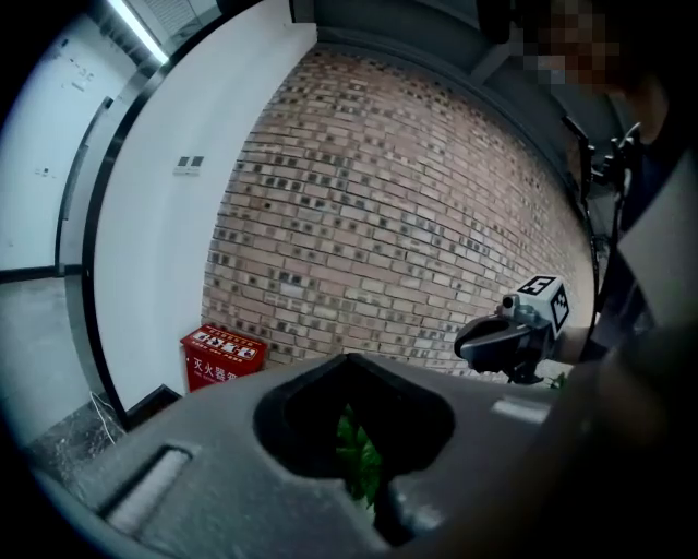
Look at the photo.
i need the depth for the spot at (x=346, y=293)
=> 77.3 centimetres
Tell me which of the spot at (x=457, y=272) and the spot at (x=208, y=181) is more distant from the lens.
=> the spot at (x=457, y=272)
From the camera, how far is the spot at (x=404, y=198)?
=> 75.9 centimetres
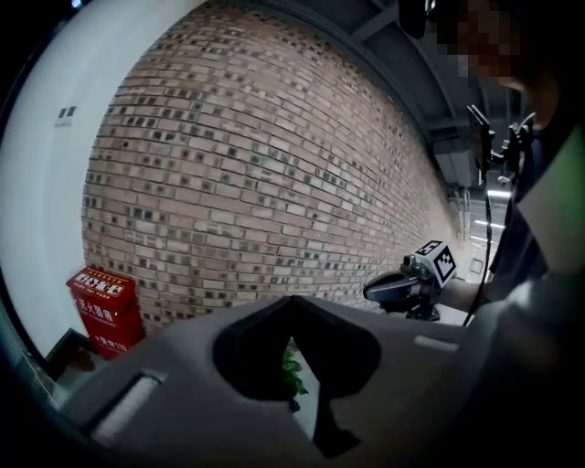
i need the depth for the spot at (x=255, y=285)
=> 74.6 centimetres
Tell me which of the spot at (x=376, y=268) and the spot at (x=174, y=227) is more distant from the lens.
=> the spot at (x=376, y=268)
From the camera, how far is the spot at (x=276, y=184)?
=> 68.3 centimetres
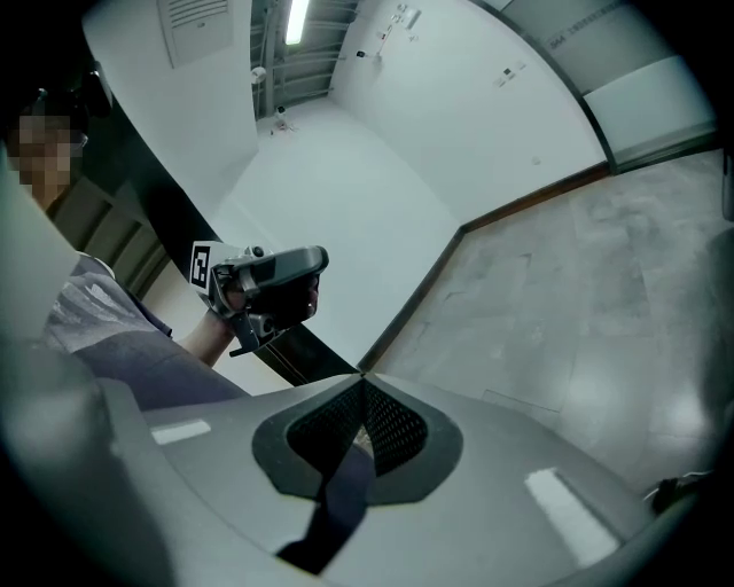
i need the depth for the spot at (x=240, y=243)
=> 149.2 centimetres
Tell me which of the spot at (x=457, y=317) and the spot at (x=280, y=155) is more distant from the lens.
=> the spot at (x=280, y=155)
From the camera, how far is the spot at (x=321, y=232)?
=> 179.8 centimetres
